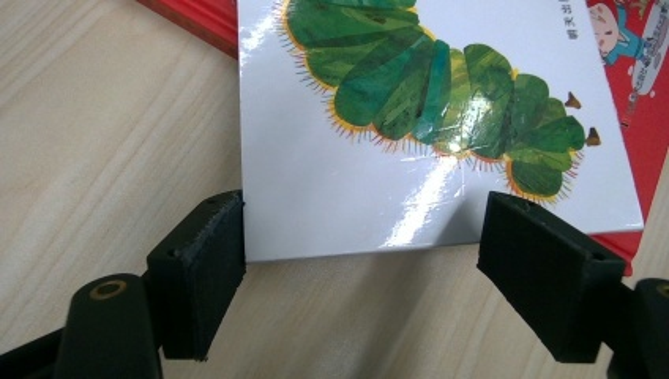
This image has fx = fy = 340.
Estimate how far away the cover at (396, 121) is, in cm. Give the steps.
Physical size ≈ 12.7 cm
Endpoints: (241, 132), (613, 107)
Size in the image = sqrt((613 - 241)^2 + (132 - 107)^2) = 373 px
Depth = focal length * physical size / size in the image = 340 * 12.7 / 373 = 11.6 cm
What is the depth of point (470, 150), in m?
0.111
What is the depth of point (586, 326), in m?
0.066
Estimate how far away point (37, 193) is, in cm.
11.2
